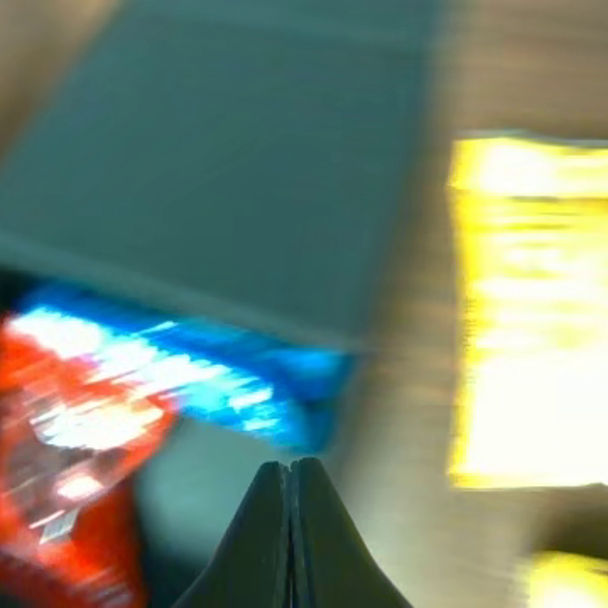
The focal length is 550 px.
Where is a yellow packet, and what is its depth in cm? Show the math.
Location: (593, 220)
Edge pixels: (580, 483), (604, 144)
Span in the image = sqrt((604 - 580)^2 + (483 - 144)^2) = 340 px
True span: about 16.1 cm
Distance = focal length * true span / span in the image = 550 * 16.1 / 340 = 26.0 cm
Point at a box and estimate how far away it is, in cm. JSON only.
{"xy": [195, 191], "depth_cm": 26.0}
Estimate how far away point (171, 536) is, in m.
0.31
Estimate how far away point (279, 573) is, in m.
0.07
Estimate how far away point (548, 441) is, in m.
0.26
